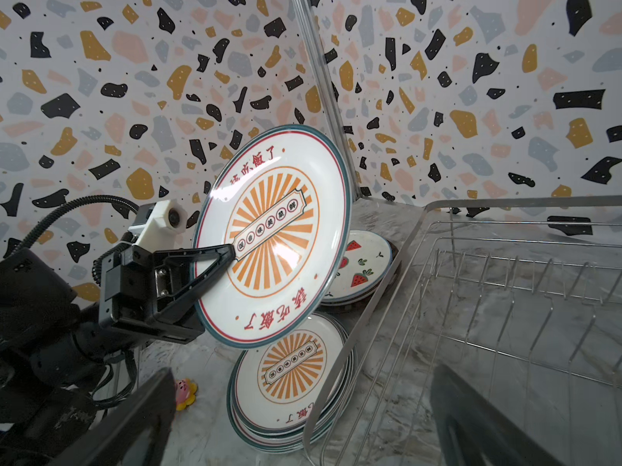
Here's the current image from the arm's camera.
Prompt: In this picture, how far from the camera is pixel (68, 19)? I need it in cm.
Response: Depth: 47.9 centimetres.

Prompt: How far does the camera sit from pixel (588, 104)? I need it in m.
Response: Depth: 0.375 metres.

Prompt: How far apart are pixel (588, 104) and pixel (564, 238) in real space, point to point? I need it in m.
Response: Approximately 0.197 metres.

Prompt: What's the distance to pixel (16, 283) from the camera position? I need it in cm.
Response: About 20.9 centimetres.

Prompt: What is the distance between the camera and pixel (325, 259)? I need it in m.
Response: I'd say 0.178 metres.

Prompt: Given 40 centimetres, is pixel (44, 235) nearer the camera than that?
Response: No.

